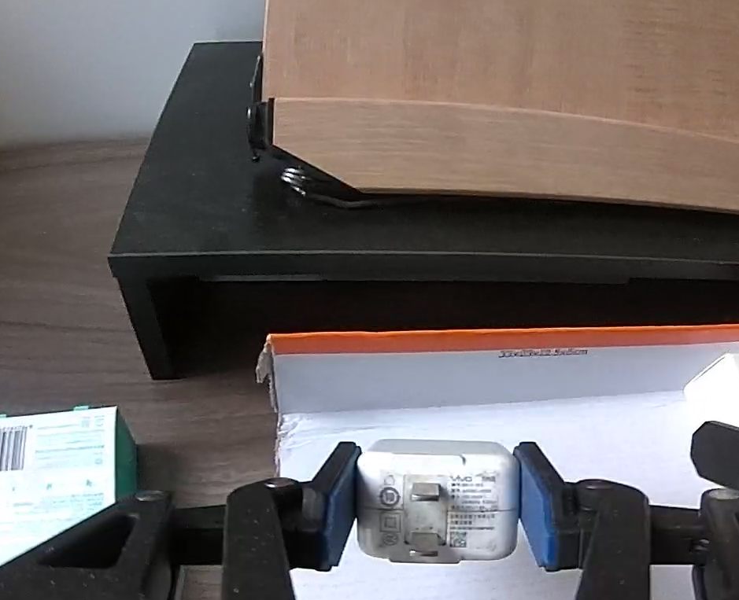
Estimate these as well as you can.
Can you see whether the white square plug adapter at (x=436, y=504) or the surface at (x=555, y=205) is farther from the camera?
the surface at (x=555, y=205)
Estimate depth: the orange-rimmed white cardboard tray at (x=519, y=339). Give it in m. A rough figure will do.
0.23 m
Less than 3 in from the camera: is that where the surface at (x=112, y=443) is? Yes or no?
no
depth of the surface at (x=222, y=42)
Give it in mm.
329 mm
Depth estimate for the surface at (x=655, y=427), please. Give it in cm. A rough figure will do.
25 cm
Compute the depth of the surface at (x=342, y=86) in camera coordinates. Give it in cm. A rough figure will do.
22 cm
